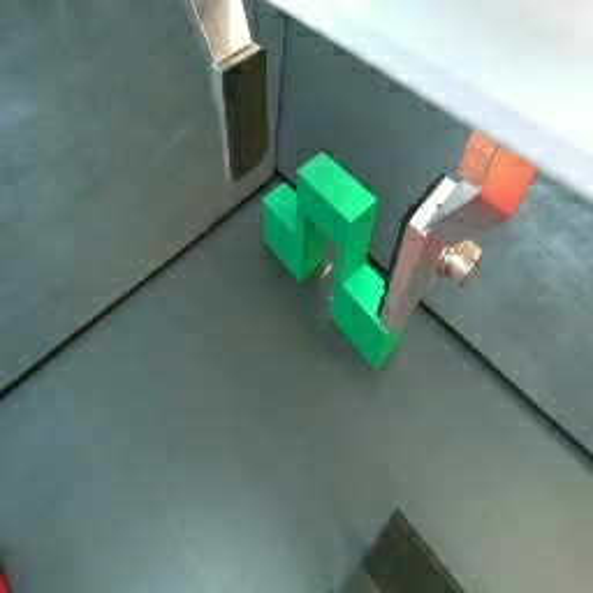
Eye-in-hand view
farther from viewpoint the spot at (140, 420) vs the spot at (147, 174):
the spot at (147, 174)
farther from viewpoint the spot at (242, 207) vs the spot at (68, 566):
the spot at (242, 207)
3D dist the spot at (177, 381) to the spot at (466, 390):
10.1 inches
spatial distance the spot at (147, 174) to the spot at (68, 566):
10.1 inches
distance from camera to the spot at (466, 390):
12.6 inches
